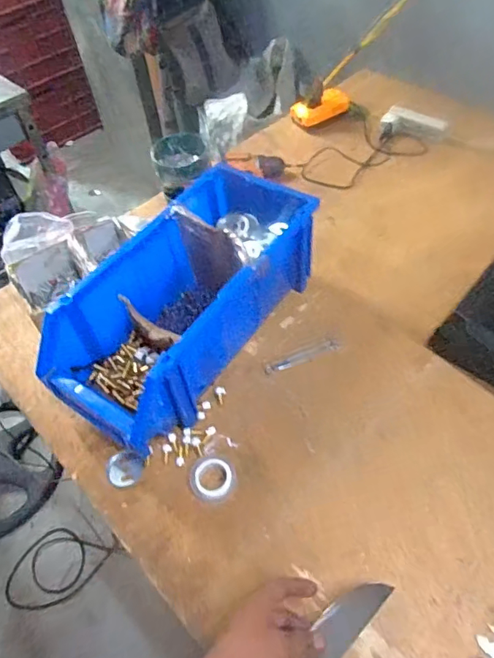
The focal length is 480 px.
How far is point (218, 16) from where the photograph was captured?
1400mm

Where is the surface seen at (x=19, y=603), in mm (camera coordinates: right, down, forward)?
(-630, 763, 1336)

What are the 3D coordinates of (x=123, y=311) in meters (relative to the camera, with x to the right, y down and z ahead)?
(-0.194, -0.027, 0.758)

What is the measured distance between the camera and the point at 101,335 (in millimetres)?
744

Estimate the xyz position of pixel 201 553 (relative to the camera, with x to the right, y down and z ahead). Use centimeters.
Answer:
(-5.7, 28.4, 60.8)

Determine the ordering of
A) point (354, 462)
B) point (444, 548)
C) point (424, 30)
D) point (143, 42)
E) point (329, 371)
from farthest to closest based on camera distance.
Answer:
point (143, 42) > point (424, 30) > point (329, 371) > point (354, 462) > point (444, 548)

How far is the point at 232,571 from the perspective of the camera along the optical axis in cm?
59.2

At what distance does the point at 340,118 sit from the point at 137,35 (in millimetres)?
712

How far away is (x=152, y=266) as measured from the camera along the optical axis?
2.559ft

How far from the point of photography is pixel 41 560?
1.39 metres

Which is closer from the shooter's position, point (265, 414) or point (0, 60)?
point (265, 414)

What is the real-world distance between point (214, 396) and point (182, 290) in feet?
0.75

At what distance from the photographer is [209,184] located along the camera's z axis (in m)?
0.82

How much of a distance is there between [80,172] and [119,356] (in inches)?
74.18

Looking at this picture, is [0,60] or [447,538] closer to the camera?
[447,538]

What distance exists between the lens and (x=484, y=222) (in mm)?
916

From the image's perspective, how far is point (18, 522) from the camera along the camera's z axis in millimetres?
1503

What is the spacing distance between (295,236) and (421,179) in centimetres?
42.8

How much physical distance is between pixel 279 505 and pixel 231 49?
135.8cm

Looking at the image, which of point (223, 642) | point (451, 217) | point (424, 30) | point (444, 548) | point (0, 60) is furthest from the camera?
point (0, 60)

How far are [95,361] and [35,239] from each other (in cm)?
27.3

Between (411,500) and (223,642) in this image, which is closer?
(223,642)

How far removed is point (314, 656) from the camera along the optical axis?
468 mm
